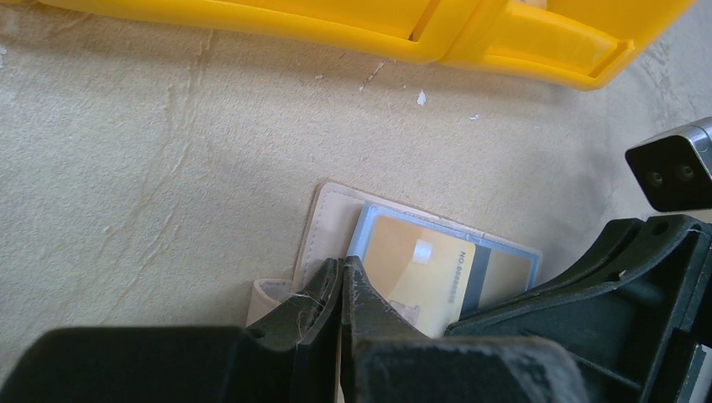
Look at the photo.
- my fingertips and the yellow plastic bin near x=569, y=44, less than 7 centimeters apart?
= No
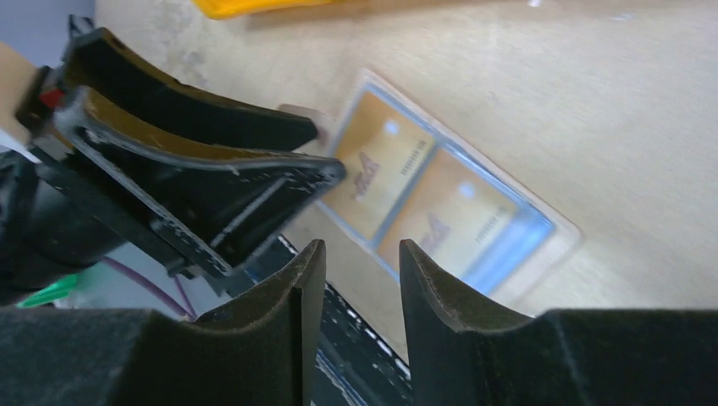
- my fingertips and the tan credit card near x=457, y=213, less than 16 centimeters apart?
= Yes
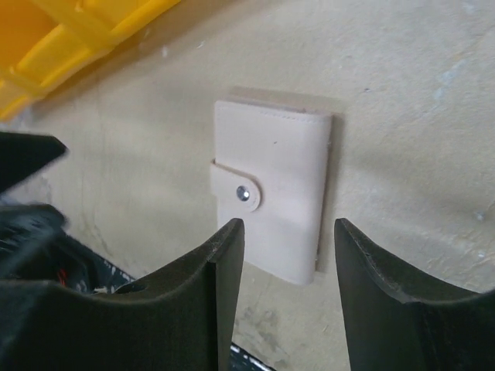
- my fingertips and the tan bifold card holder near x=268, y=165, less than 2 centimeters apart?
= No
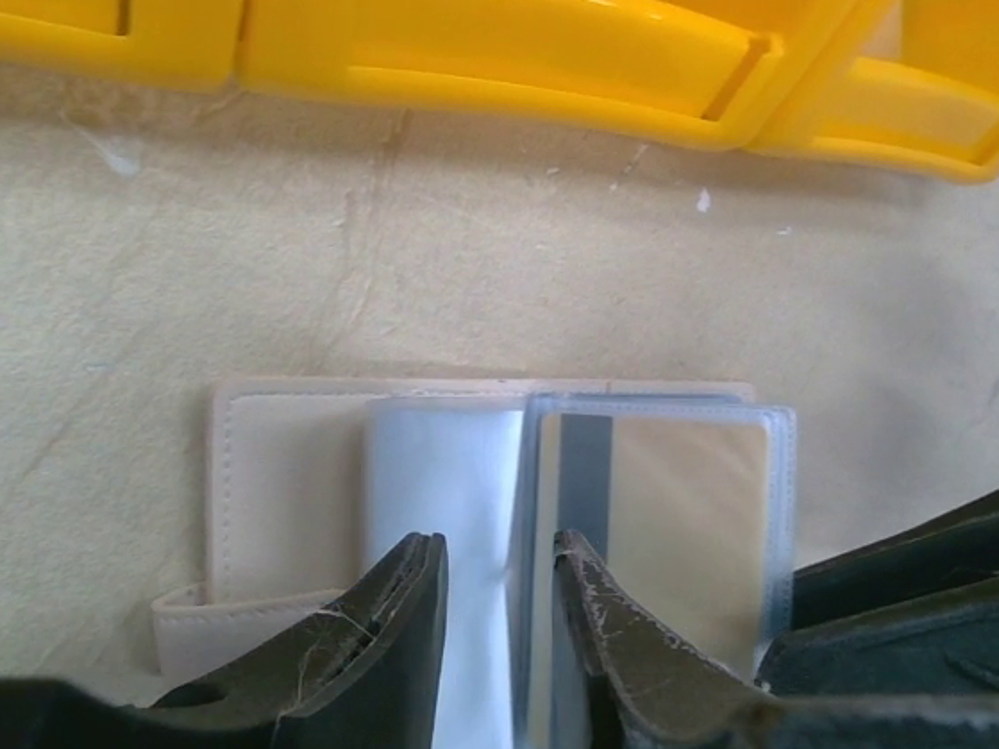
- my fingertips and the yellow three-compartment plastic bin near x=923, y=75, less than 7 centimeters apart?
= No
